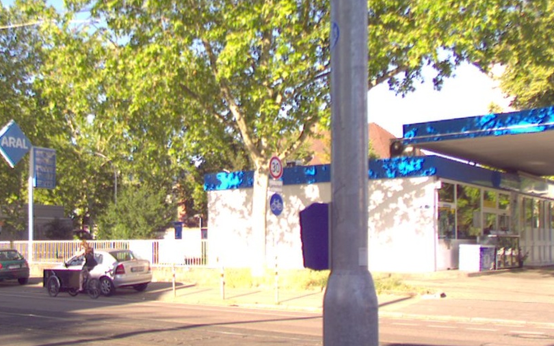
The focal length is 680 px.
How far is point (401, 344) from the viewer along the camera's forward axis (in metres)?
9.36

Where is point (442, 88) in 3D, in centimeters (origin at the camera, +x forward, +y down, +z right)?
(2184, -241, 483)

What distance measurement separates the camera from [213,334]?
33.1 ft

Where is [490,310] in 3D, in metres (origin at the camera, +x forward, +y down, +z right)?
(15.84, 2.98, 4.63)

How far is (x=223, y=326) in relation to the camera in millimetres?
11365

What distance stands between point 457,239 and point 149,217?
1322 centimetres

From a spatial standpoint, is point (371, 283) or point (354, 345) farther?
point (371, 283)

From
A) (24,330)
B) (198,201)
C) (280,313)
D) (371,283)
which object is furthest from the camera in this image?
(198,201)

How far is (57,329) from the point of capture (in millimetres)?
10485

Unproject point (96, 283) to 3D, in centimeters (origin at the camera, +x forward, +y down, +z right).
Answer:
(1884, 306, -516)

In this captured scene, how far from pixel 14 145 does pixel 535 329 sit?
23.6m

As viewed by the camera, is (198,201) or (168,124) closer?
(168,124)

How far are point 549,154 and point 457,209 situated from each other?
204 inches

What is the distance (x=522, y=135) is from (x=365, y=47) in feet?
73.2

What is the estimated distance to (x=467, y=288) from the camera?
19.9m

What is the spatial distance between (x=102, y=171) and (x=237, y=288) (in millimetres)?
42660

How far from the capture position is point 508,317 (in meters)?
14.8

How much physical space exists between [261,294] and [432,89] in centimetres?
803

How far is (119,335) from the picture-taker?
9711 millimetres

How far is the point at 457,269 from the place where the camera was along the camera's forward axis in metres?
25.3

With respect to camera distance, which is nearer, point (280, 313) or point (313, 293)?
point (280, 313)

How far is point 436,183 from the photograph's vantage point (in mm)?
23974

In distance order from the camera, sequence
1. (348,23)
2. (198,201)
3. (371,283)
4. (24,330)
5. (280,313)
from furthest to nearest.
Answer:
(198,201) → (371,283) → (280,313) → (24,330) → (348,23)
